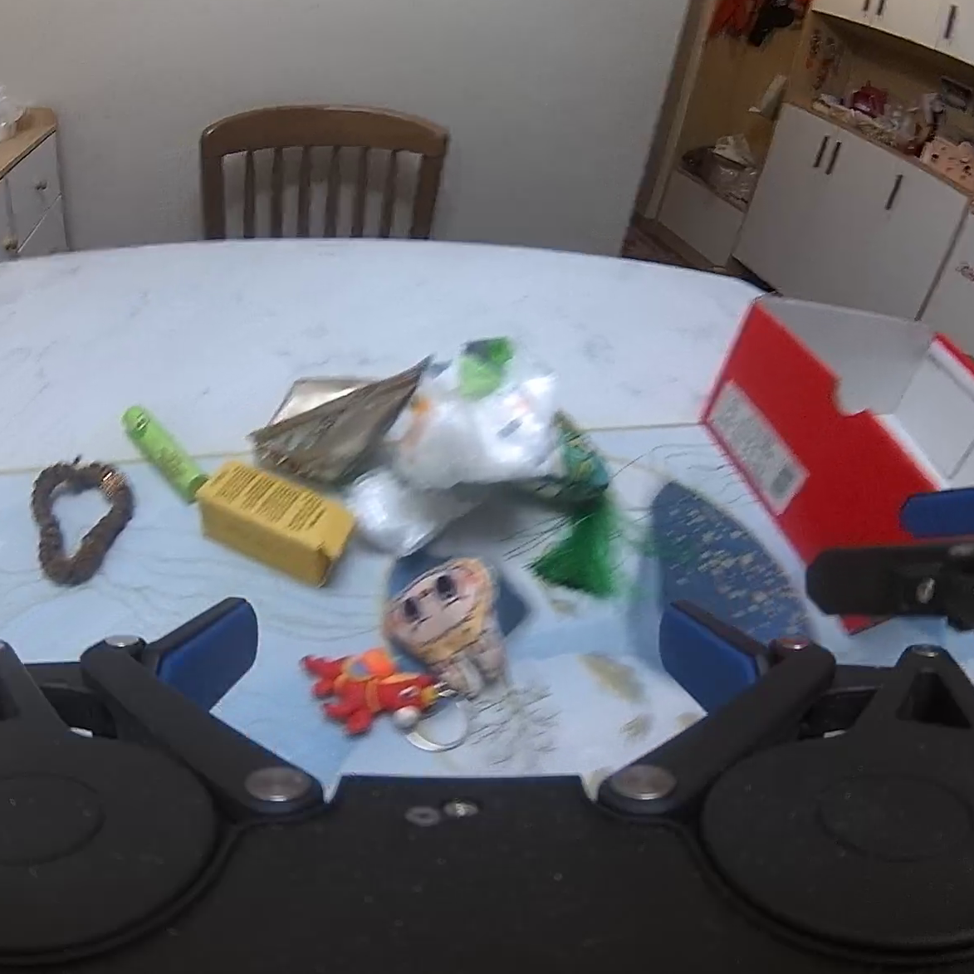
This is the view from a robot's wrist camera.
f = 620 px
Operator: Given the red horse toy, is the yellow box at (261, 515) down or up from it in the picture?
Robot: Up.
Operator: For grasp planning: is the width of the yellow box at (261, 515) less than 0.8 inches?
Robot: No.
